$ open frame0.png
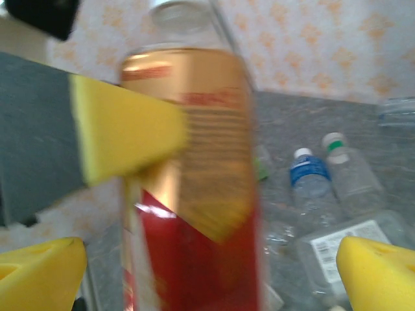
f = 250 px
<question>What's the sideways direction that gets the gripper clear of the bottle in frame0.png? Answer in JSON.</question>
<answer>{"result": "left"}</answer>
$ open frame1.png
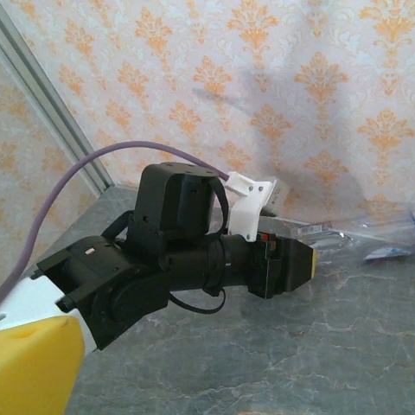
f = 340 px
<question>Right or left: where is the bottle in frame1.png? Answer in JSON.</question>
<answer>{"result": "right"}</answer>
